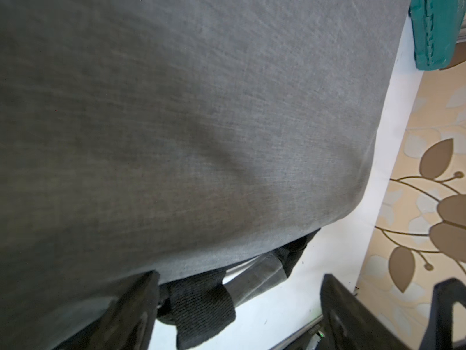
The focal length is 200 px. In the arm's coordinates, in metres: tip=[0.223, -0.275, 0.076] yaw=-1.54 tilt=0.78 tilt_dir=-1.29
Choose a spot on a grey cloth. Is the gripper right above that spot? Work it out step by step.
Grey cloth: pixel (169, 129)
Where the gripper would land: (215, 263)
Offset right in the picture ≈ -0.019 m
Offset up in the picture ≈ 0.070 m
Picture right, in the arm's axes = (cos(yaw), sin(yaw)) = (cos(-1.54), sin(-1.54)) = (0.031, -1.000)
Picture up, in the arm's axes = (-sin(yaw), cos(yaw)) = (1.000, 0.031)
Move = offset right × picture right + offset up × picture up = -0.019 × (0.031, -1.000) + 0.070 × (1.000, 0.031) = (0.069, 0.021) m
New position = tip + move = (0.223, -0.275) + (0.069, 0.021) = (0.292, -0.254) m
Length of the move = √(0.069² + 0.021²) = 0.072 m
Lined up (within 0.02 m)? 0.072 ≥ 0.02, so no
